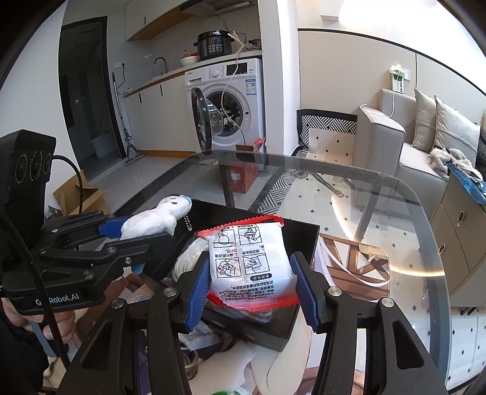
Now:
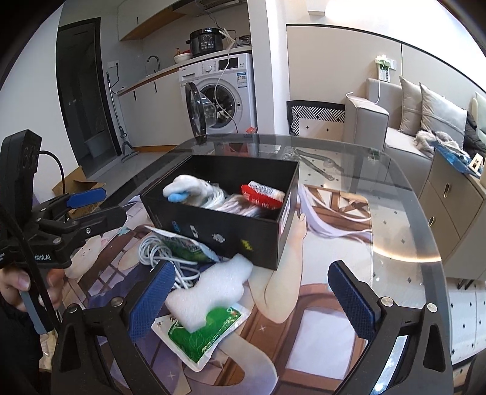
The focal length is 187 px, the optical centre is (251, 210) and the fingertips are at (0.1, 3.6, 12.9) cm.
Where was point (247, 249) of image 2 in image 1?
[250, 338]
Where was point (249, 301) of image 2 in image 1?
[250, 383]
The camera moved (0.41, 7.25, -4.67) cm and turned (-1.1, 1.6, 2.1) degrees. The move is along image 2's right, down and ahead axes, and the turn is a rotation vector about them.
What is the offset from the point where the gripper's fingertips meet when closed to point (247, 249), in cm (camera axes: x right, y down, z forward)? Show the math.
Same point in image 1: (250, 338)
Lens distortion: too large to triangulate
Depth: about 18.8 cm
Right of the camera = (x - centre x) * depth / focal length = (247 - 251) * 18.8 / 187 = -0.4 cm
Down from the camera = (y - centre y) * depth / focal length = (249 - 210) * 18.8 / 187 = 3.9 cm
Offset = (right, down, depth) - fingertips = (-0.4, 3.9, 18.8) - (0.1, 3.6, 12.9) = (-0.5, 0.3, 5.9) cm
Is that point where the fingertips would close? no
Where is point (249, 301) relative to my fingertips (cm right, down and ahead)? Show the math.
Same point in image 1: (250, 383)
Lens distortion: too large to triangulate
Depth: about 17.1 cm
Right of the camera: about -0.3 cm
Down from the camera: about 9.0 cm
Offset = (right, down, depth) - fingertips = (-0.3, 9.0, 17.1) - (0.1, 3.6, 12.9) = (-0.4, 5.4, 4.2) cm
Is that point where the fingertips would close? no
